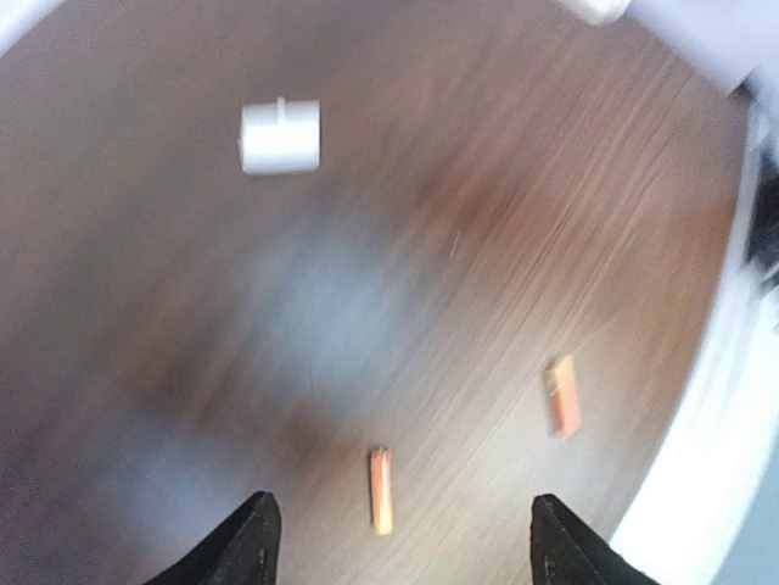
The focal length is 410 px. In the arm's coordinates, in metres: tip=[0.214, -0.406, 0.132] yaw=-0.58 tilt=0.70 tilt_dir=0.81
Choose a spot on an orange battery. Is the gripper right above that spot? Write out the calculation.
Orange battery: at (380, 456)
Going straight down, the gripper lands at: (371, 463)
Offset right in the image ≈ 0.004 m
Offset up in the image ≈ 0.004 m
Image right, in the arm's axes = (cos(yaw), sin(yaw)) = (cos(-0.58), sin(-0.58)) = (0.836, -0.548)
Image up, in the arm's axes = (-sin(yaw), cos(yaw)) = (0.548, 0.836)
Move = offset right · image right + offset up · image up = 0.004 · (0.836, -0.548) + 0.004 · (0.548, 0.836) = (0.006, 0.001) m
New position = tip + move = (0.214, -0.406) + (0.006, 0.001) = (0.220, -0.405) m
Distance to move = √(0.006² + 0.001²) = 0.006 m
Lined up (within 0.02 m)? 0.006 < 0.02, so yes
